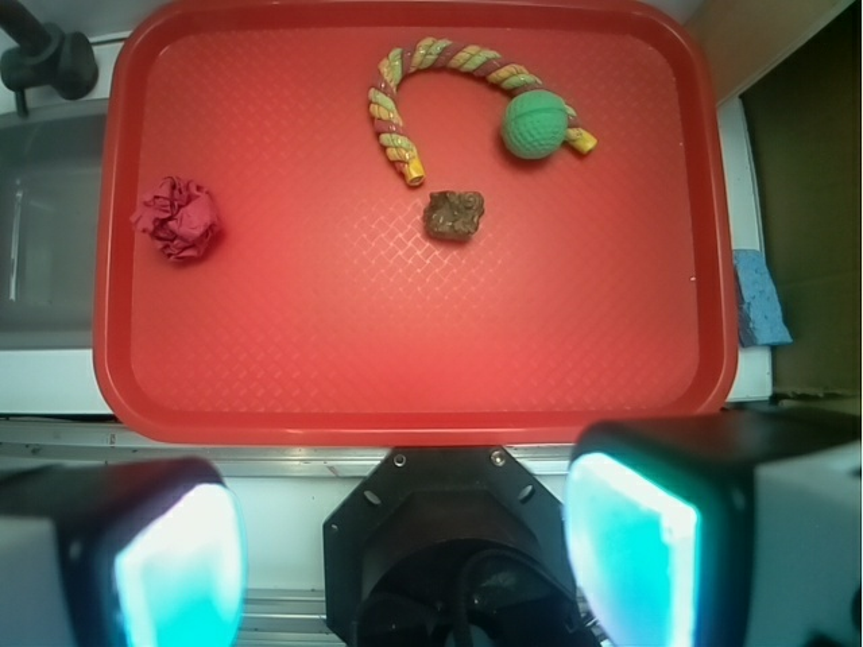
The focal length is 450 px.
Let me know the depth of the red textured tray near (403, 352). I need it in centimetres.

Its depth is about 29.1 centimetres.

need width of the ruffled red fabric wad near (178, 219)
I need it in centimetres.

I'd put it at 4.6 centimetres.

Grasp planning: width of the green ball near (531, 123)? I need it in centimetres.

About 4.0 centimetres, judging by the image.

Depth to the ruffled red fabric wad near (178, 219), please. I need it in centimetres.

26.3 centimetres or so.

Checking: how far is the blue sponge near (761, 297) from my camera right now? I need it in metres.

The camera is 0.286 metres from the blue sponge near (761, 297).

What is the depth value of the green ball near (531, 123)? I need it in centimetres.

26.8 centimetres.

